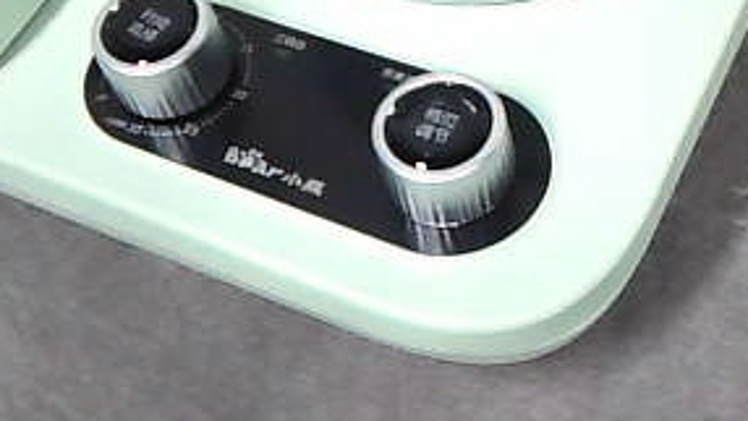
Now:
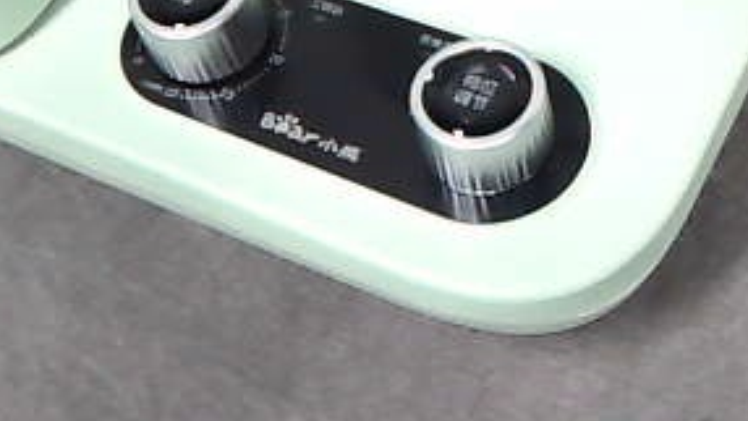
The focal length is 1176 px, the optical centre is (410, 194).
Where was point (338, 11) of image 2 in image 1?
[301, 46]
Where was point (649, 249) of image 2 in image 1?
[611, 278]
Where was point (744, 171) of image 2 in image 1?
[703, 198]
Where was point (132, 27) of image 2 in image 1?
[95, 64]
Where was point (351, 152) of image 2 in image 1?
[315, 186]
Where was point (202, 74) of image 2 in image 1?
[166, 110]
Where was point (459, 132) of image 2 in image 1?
[421, 165]
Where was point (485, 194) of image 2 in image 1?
[448, 226]
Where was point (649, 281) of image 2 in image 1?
[612, 309]
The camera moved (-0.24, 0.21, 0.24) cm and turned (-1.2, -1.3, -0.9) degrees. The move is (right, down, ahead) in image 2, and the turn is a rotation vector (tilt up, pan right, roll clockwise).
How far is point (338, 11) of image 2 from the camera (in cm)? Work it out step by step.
In image 1: (301, 46)
Lens distortion: small
Corrected for the turn = (301, 46) rotated by (1.2, 1.3, 0.9) degrees = (330, 20)
Shift in y = 20 - 11 = 9 px, too small to triangulate
Depth by eye ≈ 32.2 cm
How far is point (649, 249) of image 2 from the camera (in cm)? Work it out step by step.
In image 1: (611, 278)
Lens distortion: small
Corrected for the turn = (611, 278) rotated by (1.2, 1.3, 0.9) degrees = (637, 257)
Shift in x = 637 - 649 = -12 px
Pixels from centre = 637 - 410 = 227 px
Depth = (focal length × move right - pixels from centre × move ahead) / shift = (1176 × (-0.24) - 227 × 0.24) / (-12) = (-282.24 - 54.48) / (-12) = -336.72 / (-12) = 28.1 cm
